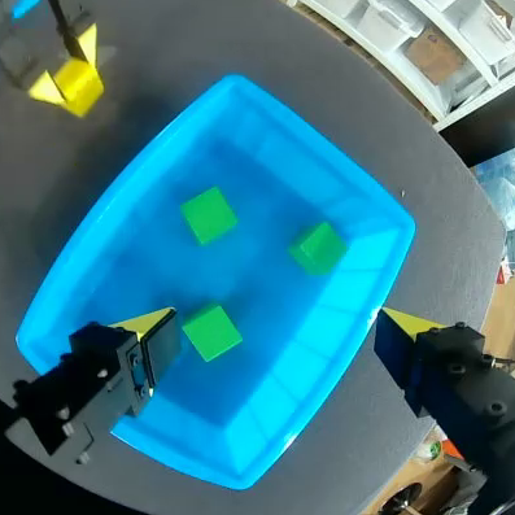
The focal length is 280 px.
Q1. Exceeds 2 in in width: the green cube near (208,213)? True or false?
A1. false

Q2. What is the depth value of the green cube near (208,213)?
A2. 6.8 in

